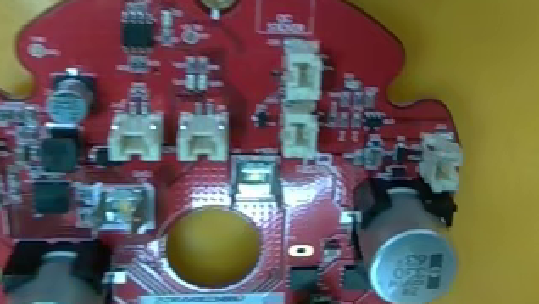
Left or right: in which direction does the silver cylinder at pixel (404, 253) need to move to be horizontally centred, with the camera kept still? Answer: Left.
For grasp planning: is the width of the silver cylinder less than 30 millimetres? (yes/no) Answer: Yes.
